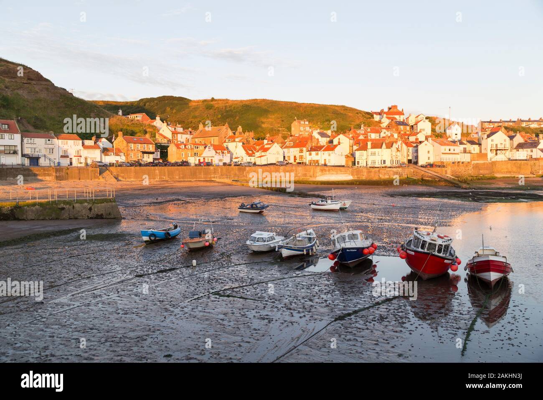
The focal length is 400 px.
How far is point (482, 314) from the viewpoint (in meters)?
16.6

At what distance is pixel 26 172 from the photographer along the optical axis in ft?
221

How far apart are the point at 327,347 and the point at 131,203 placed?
144 ft

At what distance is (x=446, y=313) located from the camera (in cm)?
1678

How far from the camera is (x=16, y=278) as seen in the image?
20.9 meters

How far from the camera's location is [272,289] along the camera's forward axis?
19.7 m

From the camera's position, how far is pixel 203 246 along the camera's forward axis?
91.5ft

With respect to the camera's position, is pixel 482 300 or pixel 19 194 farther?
pixel 19 194

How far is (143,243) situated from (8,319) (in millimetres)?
14348

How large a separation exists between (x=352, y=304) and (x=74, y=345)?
1118 cm

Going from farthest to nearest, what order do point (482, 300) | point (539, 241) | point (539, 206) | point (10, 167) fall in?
point (10, 167) → point (539, 206) → point (539, 241) → point (482, 300)

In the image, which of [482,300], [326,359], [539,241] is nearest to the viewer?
[326,359]

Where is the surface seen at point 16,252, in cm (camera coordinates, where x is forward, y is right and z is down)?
(2661, -1716, 352)

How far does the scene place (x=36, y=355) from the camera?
12.9 meters

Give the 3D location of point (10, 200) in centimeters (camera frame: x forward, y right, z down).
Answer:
(4547, -2994, 7)

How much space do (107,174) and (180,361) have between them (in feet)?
234

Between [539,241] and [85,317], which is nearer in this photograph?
[85,317]

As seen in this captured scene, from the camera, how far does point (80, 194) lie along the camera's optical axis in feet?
174

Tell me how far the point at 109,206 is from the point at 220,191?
29.1 m

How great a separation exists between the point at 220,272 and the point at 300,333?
9229mm

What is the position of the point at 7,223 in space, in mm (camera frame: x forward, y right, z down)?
(36344, -24202, 2127)

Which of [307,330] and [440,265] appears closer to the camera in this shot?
[307,330]

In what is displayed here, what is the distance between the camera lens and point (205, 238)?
27.8m
